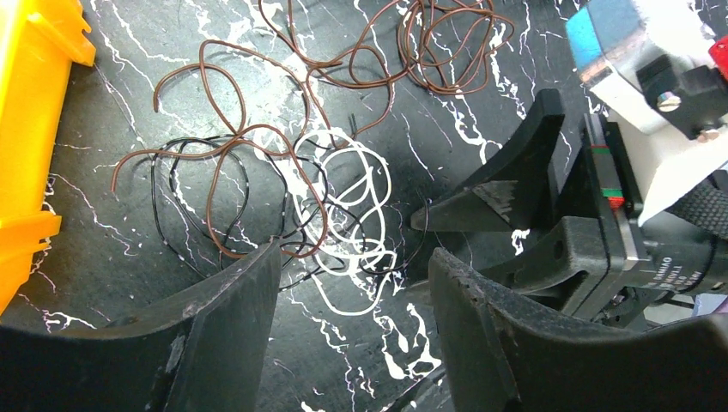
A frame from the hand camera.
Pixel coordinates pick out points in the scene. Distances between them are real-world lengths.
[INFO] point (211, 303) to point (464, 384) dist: 7.0 centimetres.
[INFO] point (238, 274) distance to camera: 10.8 centimetres.
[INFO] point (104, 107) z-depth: 19.8 centimetres.
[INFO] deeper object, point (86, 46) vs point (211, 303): Point (86, 46).
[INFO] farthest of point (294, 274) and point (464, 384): Point (294, 274).
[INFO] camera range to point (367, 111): 25.2 centimetres.
